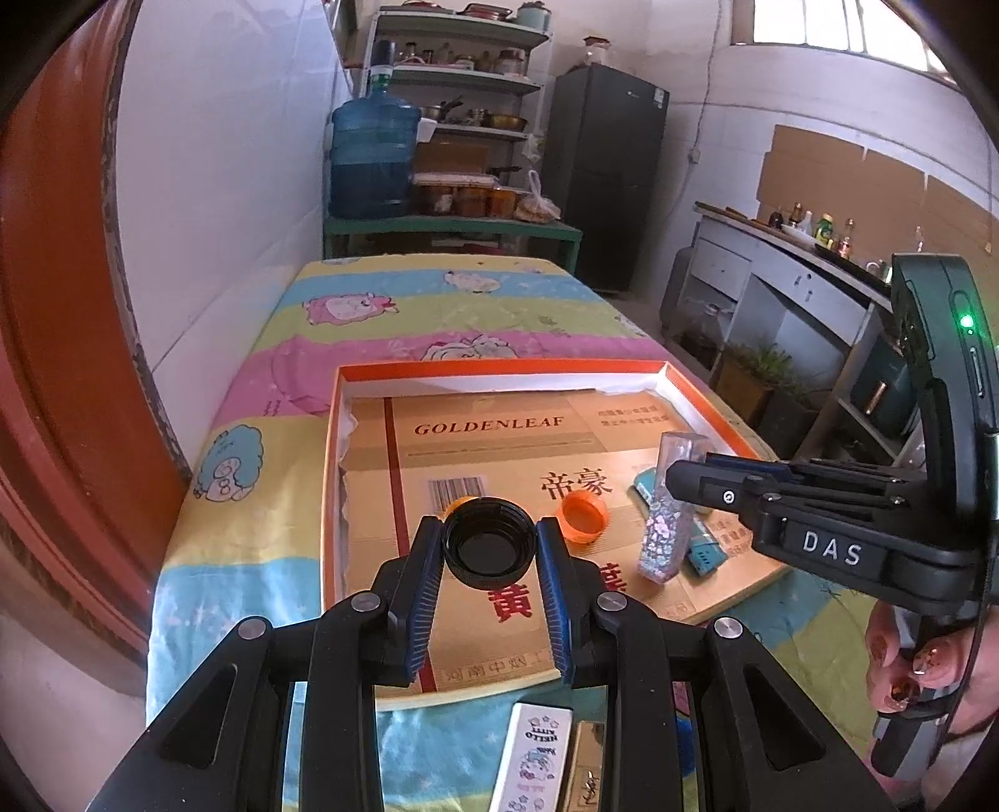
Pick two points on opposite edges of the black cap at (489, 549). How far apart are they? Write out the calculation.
Actual size ≈ 3.1 cm
Endpoints: (489, 496), (489, 591)
Size in the image = 591 - 496 = 95 px
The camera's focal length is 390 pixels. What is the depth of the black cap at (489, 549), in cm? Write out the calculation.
Distance = focal length * actual size / size in the image = 390 * 3.1 / 95 = 12.7 cm
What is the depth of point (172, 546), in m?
0.16
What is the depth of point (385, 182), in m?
0.94
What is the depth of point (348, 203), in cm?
94.0
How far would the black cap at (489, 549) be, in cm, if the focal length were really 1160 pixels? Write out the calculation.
Distance = focal length * actual size / size in the image = 1160 * 3.1 / 95 = 37.9 cm
